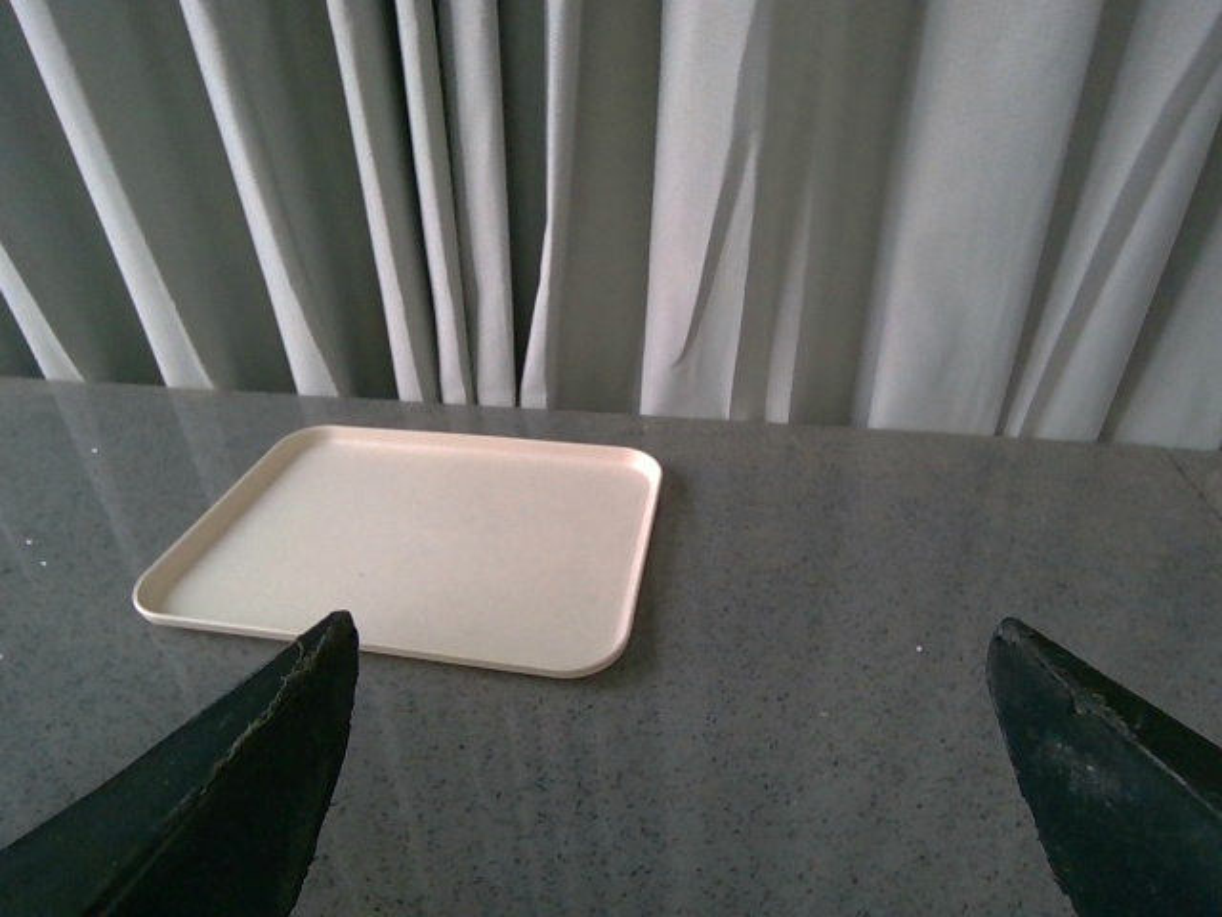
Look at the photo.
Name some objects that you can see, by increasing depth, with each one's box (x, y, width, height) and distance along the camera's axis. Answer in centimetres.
1. beige plastic tray: [134, 426, 527, 252], 49.9 cm
2. white curtain: [0, 0, 1222, 449], 50.7 cm

